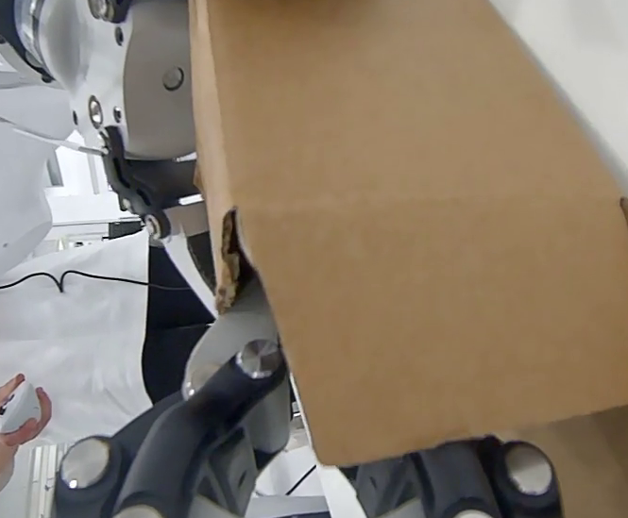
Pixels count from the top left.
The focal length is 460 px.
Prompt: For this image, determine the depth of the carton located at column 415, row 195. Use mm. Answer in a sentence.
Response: Looking through the camera, the carton located at column 415, row 195 is about 81 mm away.

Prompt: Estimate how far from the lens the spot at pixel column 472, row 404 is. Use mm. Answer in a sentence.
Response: As far as I can tell, the spot at pixel column 472, row 404 is 75 mm from the camera.

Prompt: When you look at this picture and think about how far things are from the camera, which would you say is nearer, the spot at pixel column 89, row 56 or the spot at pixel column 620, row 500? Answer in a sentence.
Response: Of the spot at pixel column 89, row 56 and the spot at pixel column 620, row 500, the lower depth value goes to the spot at pixel column 620, row 500.

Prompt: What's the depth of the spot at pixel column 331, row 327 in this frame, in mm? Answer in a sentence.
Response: Measured from the camera, the spot at pixel column 331, row 327 is 73 mm away.

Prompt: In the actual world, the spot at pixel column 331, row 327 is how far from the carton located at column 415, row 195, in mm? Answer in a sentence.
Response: As the crow flies, the spot at pixel column 331, row 327 to the carton located at column 415, row 195 is 28 mm.

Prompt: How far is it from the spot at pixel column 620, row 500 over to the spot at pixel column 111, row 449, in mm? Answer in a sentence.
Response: Going straight from the spot at pixel column 620, row 500 to the spot at pixel column 111, row 449 covers 113 mm.

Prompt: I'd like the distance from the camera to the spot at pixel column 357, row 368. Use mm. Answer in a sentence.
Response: As far as I can tell, the spot at pixel column 357, row 368 is 72 mm from the camera.

